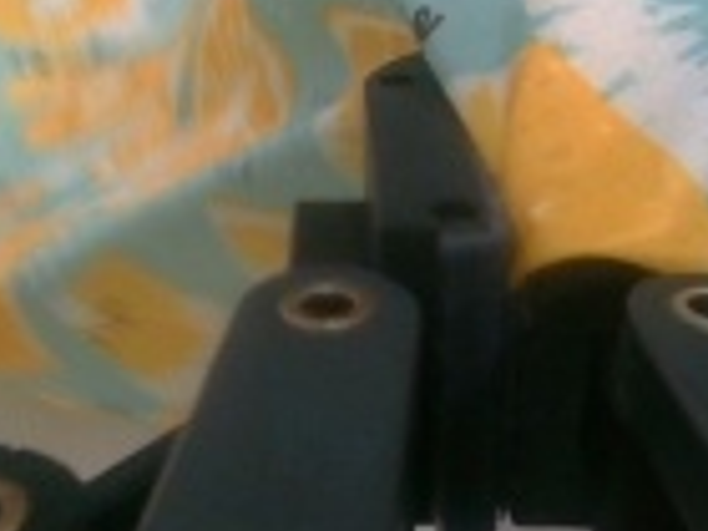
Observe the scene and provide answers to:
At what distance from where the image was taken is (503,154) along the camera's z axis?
100mm

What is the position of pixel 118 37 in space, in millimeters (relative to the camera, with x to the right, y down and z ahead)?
(-81, -78, 379)

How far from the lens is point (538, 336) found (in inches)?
3.63

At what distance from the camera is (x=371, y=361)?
0.245ft

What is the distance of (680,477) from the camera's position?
71 mm

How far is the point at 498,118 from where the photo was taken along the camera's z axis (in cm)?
10.3

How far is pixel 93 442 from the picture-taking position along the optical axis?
29.7 cm

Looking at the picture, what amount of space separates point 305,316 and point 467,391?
0.052 ft

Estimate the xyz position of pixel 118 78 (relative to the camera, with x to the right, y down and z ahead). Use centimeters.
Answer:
(-7.9, -6.3, 37.0)

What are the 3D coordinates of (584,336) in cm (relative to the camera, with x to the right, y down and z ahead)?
(1.9, 0.6, 9.2)

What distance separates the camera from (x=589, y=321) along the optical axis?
0.092m

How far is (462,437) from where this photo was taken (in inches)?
3.55

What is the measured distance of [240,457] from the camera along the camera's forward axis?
6.6 centimetres
